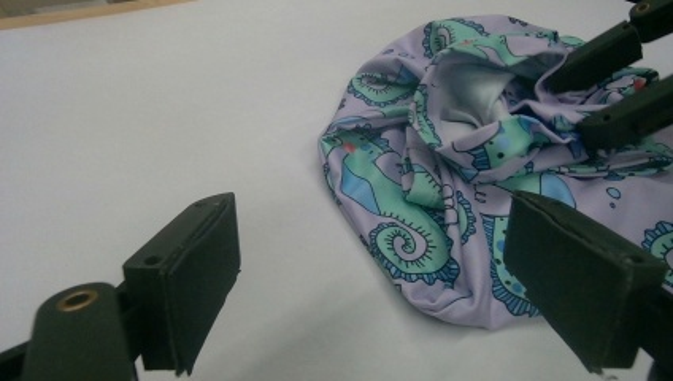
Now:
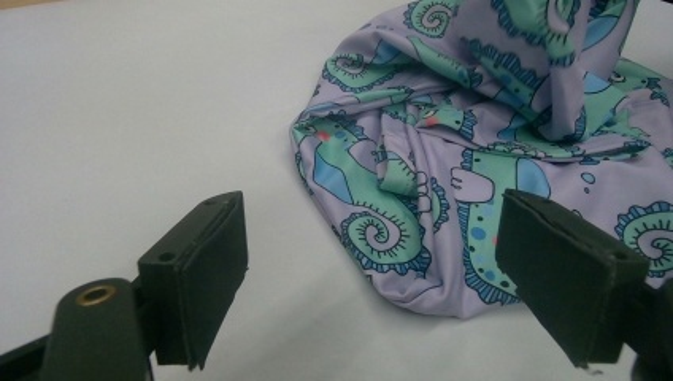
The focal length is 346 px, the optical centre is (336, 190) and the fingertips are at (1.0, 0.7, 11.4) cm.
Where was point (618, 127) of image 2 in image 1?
[643, 145]
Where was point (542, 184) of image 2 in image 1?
[567, 199]
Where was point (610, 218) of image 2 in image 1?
[636, 233]
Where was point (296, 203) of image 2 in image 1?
[323, 213]
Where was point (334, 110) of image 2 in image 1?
[360, 123]
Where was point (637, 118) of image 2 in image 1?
[660, 134]
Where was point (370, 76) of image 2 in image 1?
[394, 92]
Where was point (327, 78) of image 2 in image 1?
[353, 93]
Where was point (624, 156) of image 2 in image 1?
[650, 171]
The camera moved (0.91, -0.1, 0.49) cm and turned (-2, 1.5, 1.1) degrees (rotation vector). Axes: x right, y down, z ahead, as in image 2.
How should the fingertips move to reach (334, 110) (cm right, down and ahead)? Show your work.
In image 1: (360, 123)
Lens distortion: small
Without the rotation = (360, 123) rotated by (2, -1.5, -1.1) degrees = (350, 110)
Shift in x = 350 − 334 = 16 px
Pixels from centre = 350 − 336 = 14 px
Depth = (focal length × move right − pixels from centre × move ahead) ÷ shift = (346 × 0.91 − 14 × 0.49) ÷ 16 = (314.86 − 6.86) ÷ 16 = 308 ÷ 16 = 19.2 cm
Right of the camera = (x − centre x) × depth ÷ focal length = (334 − 336) × 19.2 ÷ 346 = -0.1 cm
Down from the camera = (y − centre y) × depth ÷ focal length = (110 − 190) × 19.2 ÷ 346 = -4.4 cm
From the fingertips = (right, down, depth) − fingertips = (-0.1, -4.4, 19.2) − (1.0, 0.7, 11.4) = (-1.1, -5.1, 7.8) cm
Would closing now pinch that exact spot? no
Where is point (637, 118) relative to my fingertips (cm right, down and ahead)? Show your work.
In image 1: (660, 134)
Lens distortion: small
Without the rotation = (660, 134) rotated by (2, -1.5, -1.1) degrees = (644, 117)
Shift in x = 644 − 637 = 7 px, too small to triangulate
Depth ≈ 20.9 cm
Right of the camera ≈ 18.4 cm
Down from the camera ≈ -4.4 cm
From the fingertips = (right, down, depth) − fingertips = (18.4, -4.4, 20.9) − (1.0, 0.7, 11.4) = (17.4, -5.1, 9.5) cm
Would closing now pinch that exact spot? no
